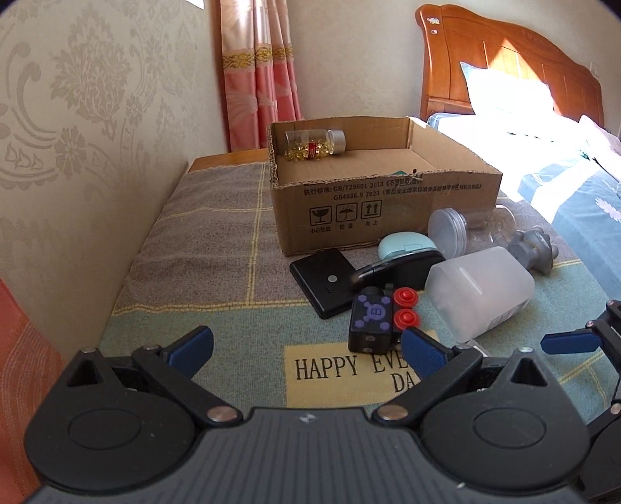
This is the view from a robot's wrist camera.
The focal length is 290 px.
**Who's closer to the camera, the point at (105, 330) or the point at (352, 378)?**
The point at (352, 378)

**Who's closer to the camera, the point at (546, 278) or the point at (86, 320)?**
The point at (86, 320)

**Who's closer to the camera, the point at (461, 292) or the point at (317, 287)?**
The point at (461, 292)

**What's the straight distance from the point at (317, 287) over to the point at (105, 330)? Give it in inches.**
Approx. 8.0in

